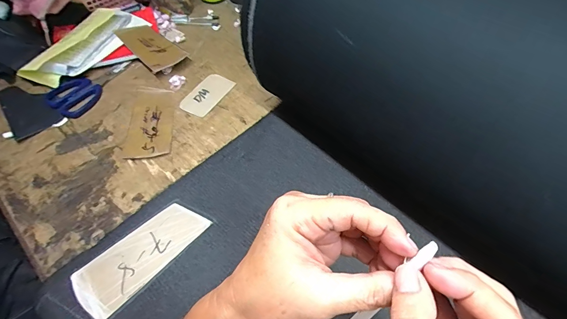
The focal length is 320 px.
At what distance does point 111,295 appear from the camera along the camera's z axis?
37.7cm

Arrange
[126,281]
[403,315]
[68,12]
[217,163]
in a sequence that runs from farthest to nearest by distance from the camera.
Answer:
[68,12] > [217,163] > [126,281] > [403,315]

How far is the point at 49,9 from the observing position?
61.2 cm

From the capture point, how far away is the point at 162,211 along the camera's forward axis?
1.450ft

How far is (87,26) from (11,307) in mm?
543

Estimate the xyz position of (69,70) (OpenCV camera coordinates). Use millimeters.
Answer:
(-387, -162, 586)

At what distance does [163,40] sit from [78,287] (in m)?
0.471

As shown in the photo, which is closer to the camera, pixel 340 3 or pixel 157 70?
pixel 340 3

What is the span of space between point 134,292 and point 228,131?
26.5 cm

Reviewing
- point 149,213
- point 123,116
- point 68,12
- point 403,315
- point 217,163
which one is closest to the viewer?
point 403,315

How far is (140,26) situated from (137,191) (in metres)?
0.389

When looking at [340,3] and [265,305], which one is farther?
[340,3]

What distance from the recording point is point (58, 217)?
1.462ft

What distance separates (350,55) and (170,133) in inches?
12.04

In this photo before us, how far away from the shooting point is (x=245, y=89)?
1.924 feet

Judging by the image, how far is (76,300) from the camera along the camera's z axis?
37.5cm

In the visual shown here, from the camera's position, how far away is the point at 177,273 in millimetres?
402

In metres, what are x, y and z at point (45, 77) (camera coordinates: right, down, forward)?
(-0.435, -0.149, 0.592)

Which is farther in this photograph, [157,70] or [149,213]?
[157,70]

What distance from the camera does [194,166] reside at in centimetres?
49.2

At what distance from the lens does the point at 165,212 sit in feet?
1.452

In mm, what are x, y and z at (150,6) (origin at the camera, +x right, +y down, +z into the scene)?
(-288, -330, 701)

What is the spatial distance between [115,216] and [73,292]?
0.102 m
